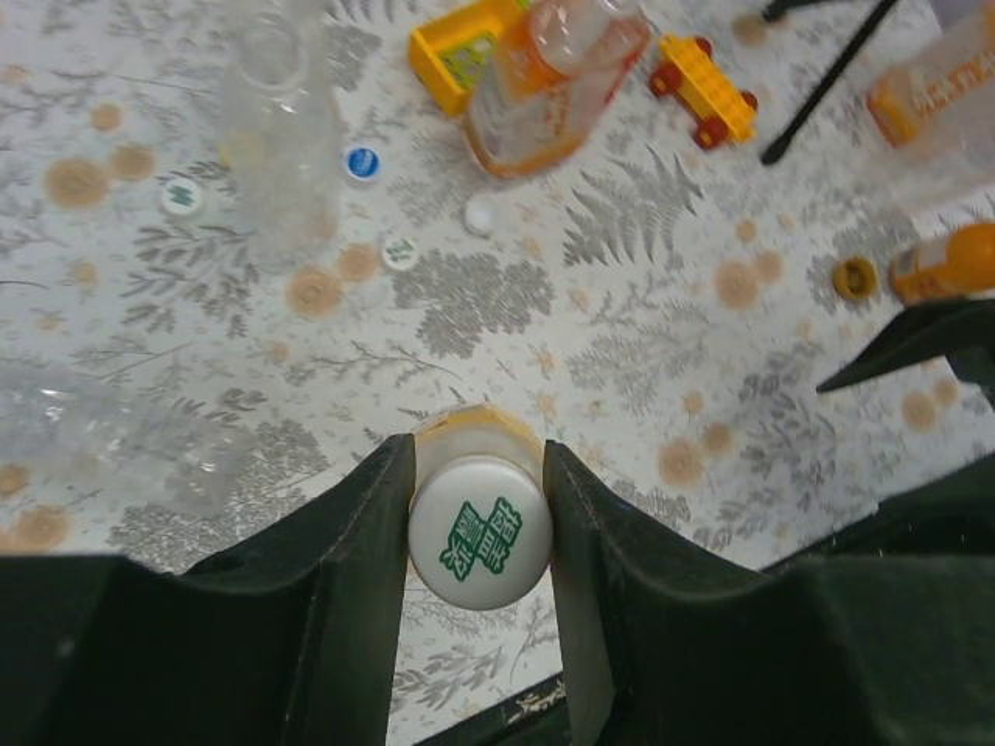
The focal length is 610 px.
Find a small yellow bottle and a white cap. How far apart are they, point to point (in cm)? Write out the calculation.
Small yellow bottle: at (952, 264), depth ≈ 52.9 cm
White cap: at (482, 521), depth ≈ 12.1 cm
Gap in the image plane ≈ 43.0 cm
Depth gap = 52.9 - 12.1 = 40.8 cm
Straight-line distance = √(gap in the image plane² + depth gap²) = √(43.0² + 40.8²) = 59.3 cm
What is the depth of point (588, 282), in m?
0.513
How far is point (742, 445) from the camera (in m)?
0.525
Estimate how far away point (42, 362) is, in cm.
41.0
